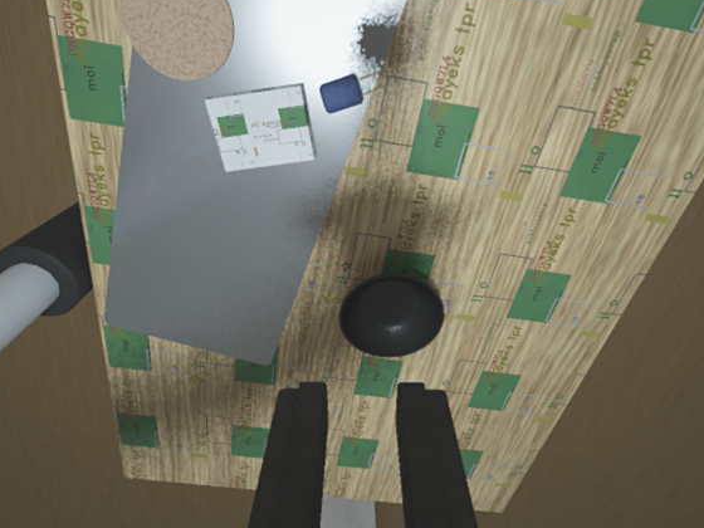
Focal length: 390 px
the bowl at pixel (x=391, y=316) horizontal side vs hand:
right
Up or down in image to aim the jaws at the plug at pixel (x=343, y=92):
up
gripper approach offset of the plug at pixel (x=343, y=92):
25.9 cm
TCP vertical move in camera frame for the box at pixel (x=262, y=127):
up
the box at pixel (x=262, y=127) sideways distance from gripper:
left by 8.4 cm
